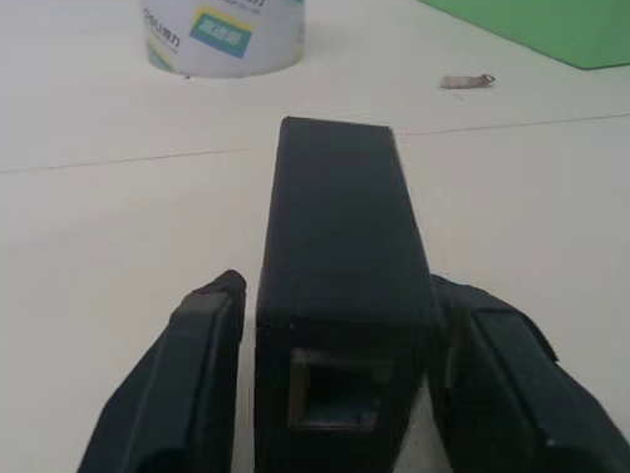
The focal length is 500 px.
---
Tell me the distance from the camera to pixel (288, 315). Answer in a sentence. I'd estimate 6.6 cm.
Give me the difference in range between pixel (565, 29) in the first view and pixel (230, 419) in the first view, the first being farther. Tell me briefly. About 21.4 cm.
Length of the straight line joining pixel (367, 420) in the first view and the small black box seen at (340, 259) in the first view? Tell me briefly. Straight line: 2.4 cm.
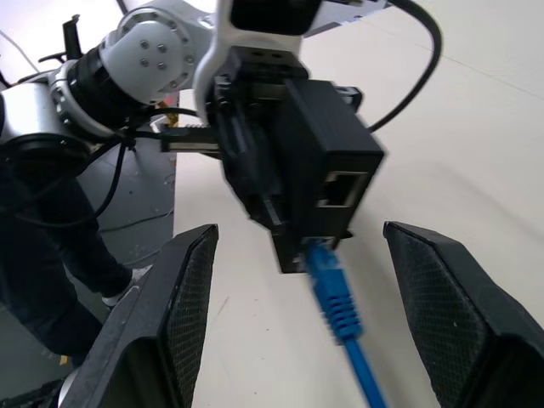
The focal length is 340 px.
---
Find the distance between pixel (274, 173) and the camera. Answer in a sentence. It's 12.1 cm away.
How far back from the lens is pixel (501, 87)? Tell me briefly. Estimated at 35.3 cm.
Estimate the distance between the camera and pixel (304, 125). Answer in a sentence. It's about 10.2 cm away.
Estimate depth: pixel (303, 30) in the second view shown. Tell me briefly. 15.7 cm or so.
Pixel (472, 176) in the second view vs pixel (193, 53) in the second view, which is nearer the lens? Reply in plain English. Pixel (193, 53) in the second view, by the look of it.
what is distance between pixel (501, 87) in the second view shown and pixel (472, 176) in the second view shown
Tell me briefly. Looks like 15.3 cm.
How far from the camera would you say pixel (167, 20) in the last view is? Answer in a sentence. It's roughly 20.6 cm from the lens.
